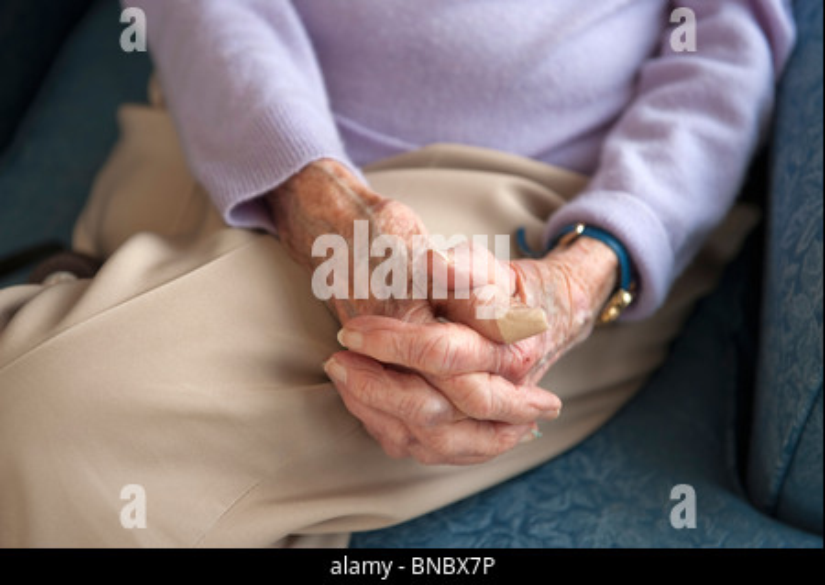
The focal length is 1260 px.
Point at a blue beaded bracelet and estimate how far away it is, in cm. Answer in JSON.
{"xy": [615, 246], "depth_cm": 74.7}
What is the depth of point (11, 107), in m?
0.989
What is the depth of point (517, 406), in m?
0.669
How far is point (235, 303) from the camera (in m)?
0.690
